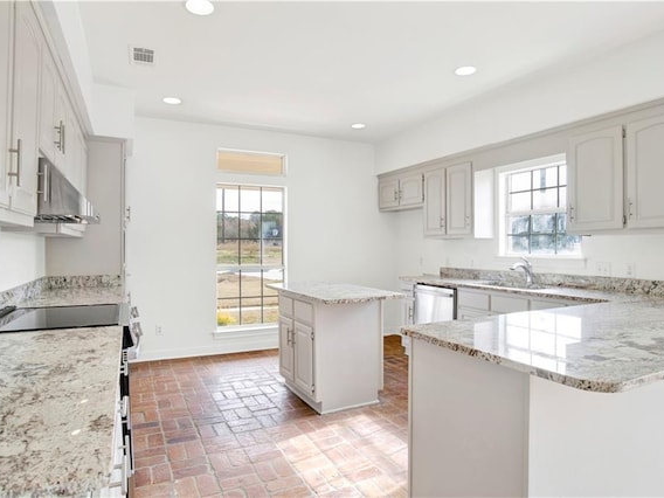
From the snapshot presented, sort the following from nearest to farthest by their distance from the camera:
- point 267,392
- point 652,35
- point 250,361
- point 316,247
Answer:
point 652,35, point 267,392, point 250,361, point 316,247

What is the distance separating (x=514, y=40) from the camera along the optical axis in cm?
306

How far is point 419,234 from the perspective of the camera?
5.94 m

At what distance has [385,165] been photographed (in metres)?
5.98

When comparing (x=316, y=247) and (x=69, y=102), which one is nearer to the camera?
(x=69, y=102)

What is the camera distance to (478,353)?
1.46m

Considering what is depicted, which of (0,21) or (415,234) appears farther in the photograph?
(415,234)

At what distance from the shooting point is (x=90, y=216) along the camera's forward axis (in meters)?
2.18

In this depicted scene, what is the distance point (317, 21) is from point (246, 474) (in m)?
2.87

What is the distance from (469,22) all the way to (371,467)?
9.52ft

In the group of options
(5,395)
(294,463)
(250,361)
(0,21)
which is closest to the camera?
(5,395)

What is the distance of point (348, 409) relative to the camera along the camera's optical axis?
337cm

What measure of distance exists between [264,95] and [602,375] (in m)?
3.74

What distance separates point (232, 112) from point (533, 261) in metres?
3.58

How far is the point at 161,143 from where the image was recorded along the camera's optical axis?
16.0ft

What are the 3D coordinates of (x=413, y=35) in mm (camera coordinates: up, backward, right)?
(1504, -2977, 572)

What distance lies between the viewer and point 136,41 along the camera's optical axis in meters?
3.00

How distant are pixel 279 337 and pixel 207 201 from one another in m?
2.10

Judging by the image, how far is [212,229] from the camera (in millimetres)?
5148

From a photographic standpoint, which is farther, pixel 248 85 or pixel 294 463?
pixel 248 85

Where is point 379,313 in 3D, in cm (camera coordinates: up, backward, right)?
(-54, -349, 39)

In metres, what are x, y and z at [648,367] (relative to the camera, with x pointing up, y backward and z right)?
(-0.36, -1.31, 0.97)

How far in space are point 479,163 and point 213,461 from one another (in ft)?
12.6
